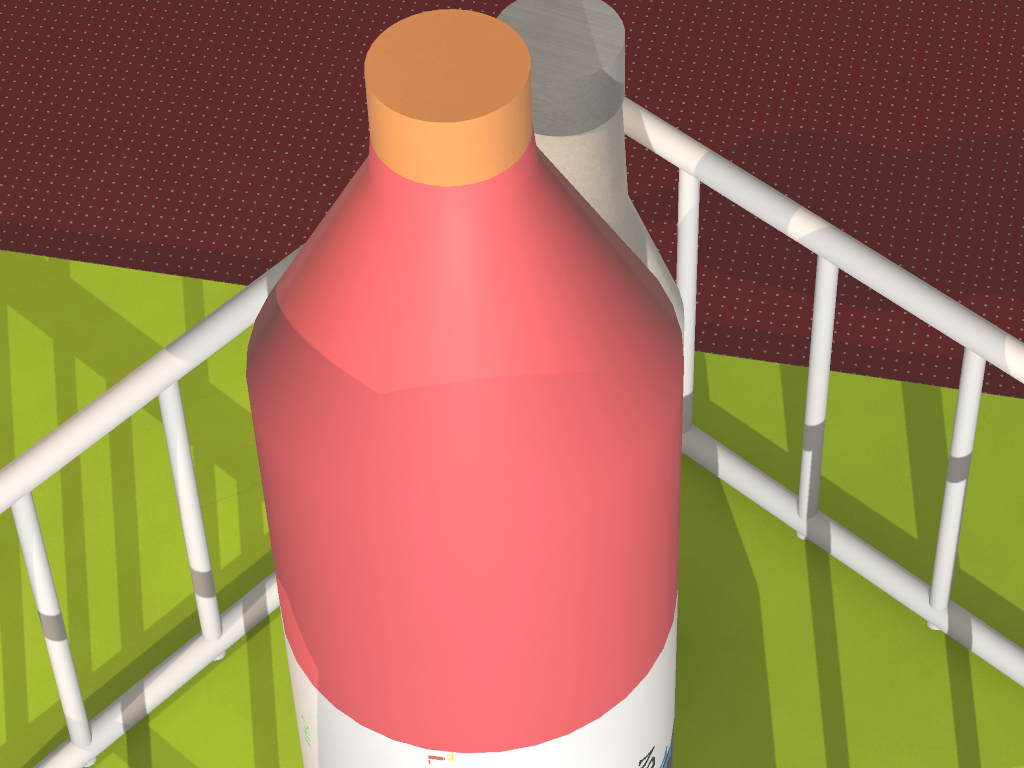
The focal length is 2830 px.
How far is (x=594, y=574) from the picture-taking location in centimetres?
56.4

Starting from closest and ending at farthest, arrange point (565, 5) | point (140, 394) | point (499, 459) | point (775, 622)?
point (499, 459)
point (565, 5)
point (140, 394)
point (775, 622)

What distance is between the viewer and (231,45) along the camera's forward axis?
6.513ft

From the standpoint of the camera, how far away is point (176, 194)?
1890 millimetres

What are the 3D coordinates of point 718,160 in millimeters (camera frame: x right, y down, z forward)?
(55, -59, 752)

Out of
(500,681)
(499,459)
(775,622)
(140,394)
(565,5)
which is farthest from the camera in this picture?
(775,622)

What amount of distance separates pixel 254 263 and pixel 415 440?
4.343 ft

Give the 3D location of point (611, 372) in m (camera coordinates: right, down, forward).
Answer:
(0.019, -0.002, 0.542)

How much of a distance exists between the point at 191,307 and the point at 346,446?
1.193 feet

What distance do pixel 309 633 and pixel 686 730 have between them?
21.6 centimetres

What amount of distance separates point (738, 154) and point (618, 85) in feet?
4.184

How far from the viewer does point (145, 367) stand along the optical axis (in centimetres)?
71.0

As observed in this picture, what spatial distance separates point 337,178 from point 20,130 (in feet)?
0.739

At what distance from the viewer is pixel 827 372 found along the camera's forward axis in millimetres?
773

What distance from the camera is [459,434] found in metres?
0.533

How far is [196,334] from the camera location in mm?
716

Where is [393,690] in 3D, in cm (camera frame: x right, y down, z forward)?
(-2.5, 6.4, 58.6)

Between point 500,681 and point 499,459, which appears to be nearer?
point 499,459

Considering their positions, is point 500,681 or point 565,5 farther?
point 565,5

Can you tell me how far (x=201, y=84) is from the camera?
1.960 m

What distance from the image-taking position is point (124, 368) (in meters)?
0.879

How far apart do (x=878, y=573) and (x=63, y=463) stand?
0.804 feet
